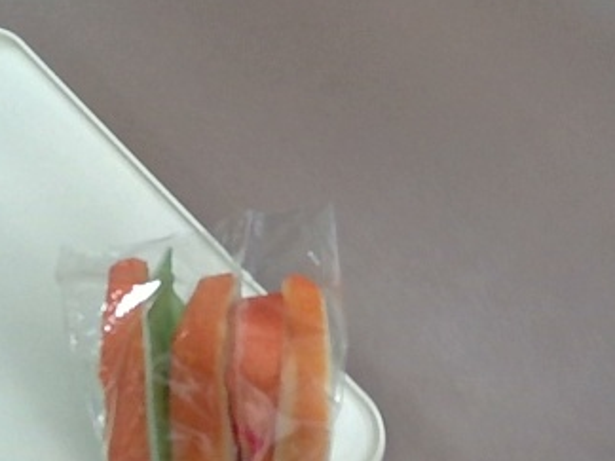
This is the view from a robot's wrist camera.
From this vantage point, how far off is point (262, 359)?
129 mm
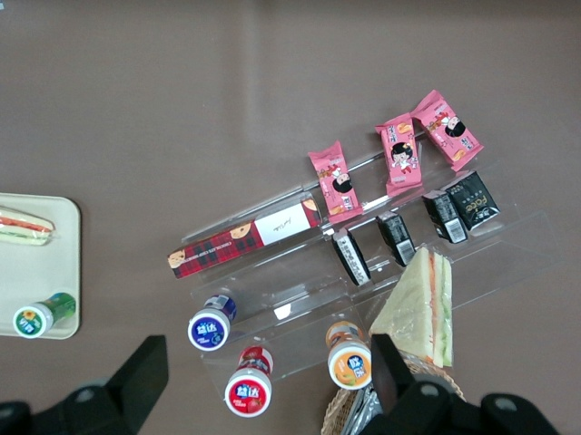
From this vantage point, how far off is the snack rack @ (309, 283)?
623 mm
